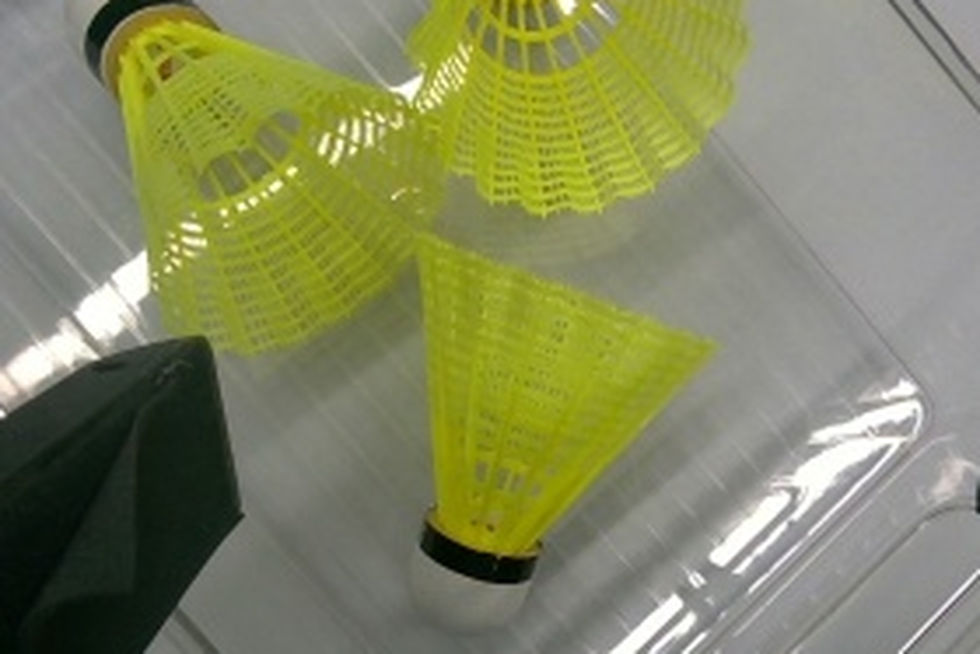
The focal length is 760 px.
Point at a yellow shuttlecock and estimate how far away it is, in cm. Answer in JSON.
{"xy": [344, 183], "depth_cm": 16.4}
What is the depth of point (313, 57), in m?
0.183
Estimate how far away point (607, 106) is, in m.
0.167
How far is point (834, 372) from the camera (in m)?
0.202
